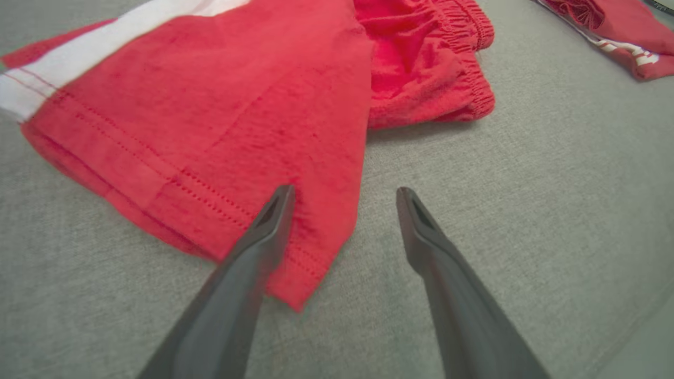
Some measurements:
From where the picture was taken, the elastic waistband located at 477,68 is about 6in away.
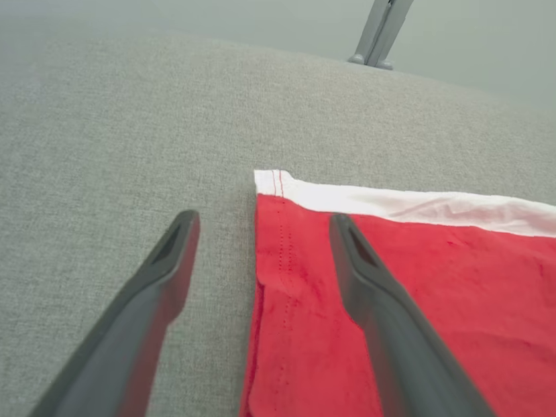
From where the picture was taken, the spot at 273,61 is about 14in away.
